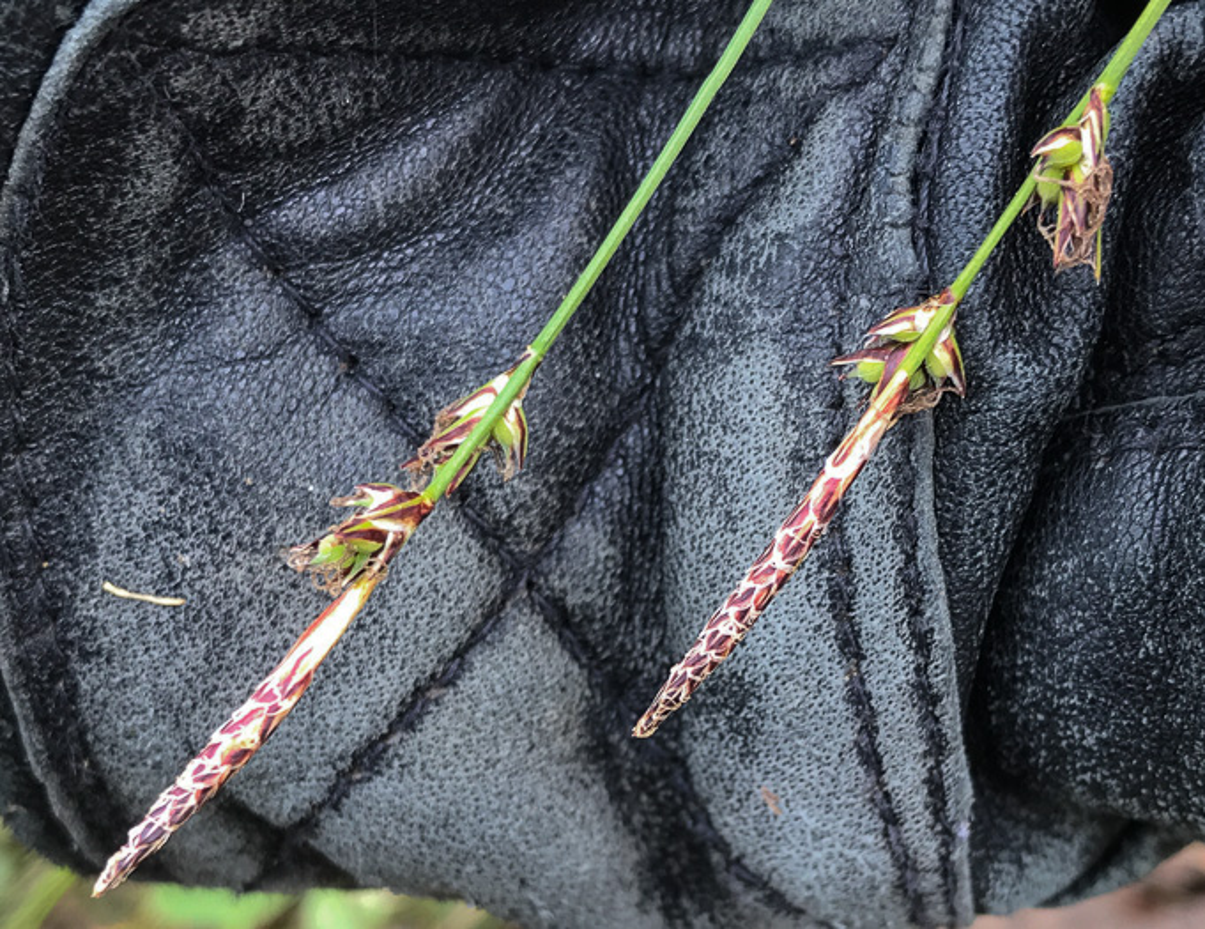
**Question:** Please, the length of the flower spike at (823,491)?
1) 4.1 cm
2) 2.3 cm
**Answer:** 2

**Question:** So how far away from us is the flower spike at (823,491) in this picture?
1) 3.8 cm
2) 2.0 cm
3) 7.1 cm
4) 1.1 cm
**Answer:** 3

